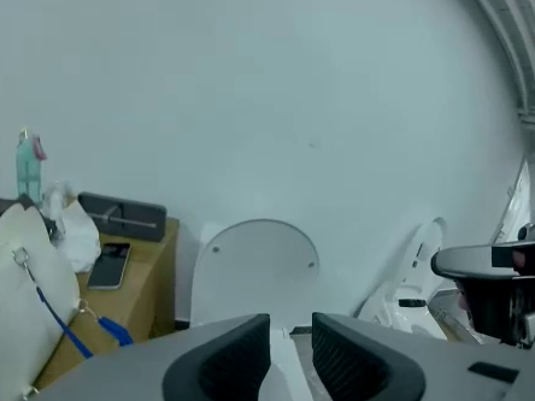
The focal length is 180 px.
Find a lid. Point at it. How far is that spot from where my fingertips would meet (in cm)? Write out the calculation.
Where the fingertips would meet: at (305, 309), depth: about 11.0 cm
Lid: at (259, 266), depth: about 49.4 cm
Ahead = object depth - fingertip depth = 49.4 - 11.0 = 38.4 cm
Right of the fingertips: about -10.0 cm
Down from the fingertips: about 6.2 cm
Distance = sqrt(ahead^2 + right^2 + down^2) = sqrt(38.4^2 + (-10.0)^2 + 6.2^2) = 40.2 cm
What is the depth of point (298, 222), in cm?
73.8
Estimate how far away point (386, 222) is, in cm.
89.0
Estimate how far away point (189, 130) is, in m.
0.498
